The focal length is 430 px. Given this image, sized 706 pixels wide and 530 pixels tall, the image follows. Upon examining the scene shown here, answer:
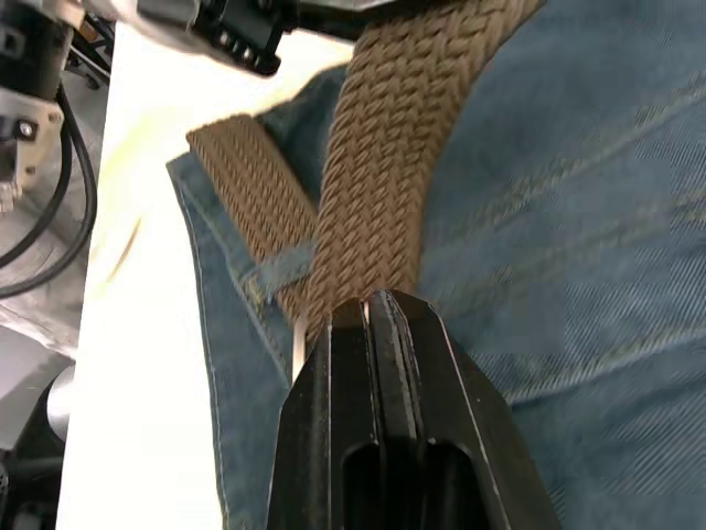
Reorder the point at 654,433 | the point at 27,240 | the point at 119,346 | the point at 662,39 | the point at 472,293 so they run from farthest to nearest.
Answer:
the point at 27,240 → the point at 119,346 → the point at 662,39 → the point at 472,293 → the point at 654,433

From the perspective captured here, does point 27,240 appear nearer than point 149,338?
No

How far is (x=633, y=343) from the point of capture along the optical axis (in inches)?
4.93

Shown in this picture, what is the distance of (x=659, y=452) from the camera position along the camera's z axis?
0.366 feet

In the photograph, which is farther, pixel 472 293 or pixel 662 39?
pixel 662 39

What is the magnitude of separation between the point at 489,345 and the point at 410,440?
92 millimetres

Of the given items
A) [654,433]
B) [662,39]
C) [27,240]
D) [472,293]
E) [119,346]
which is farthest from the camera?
[27,240]

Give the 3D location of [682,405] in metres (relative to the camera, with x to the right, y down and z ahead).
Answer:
(0.088, 0.039, 0.114)

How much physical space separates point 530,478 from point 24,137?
0.25 meters

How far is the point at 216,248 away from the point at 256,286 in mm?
45

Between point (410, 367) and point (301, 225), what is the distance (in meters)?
0.12

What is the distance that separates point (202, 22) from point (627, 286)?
167mm

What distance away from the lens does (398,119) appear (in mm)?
110

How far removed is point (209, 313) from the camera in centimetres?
20.1

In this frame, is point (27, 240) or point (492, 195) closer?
point (492, 195)

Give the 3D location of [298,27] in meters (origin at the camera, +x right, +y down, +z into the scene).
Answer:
(-0.018, -0.080, 0.147)

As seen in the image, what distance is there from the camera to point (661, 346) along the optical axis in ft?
0.40

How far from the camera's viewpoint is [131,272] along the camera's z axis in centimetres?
24.8

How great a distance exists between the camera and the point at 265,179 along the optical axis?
0.614 feet

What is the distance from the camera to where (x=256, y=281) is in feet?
0.59

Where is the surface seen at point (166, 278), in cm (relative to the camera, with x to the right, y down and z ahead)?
(-10.0, 1.0, 23.4)

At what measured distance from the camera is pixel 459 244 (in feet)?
0.54

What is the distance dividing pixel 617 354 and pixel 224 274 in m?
0.16
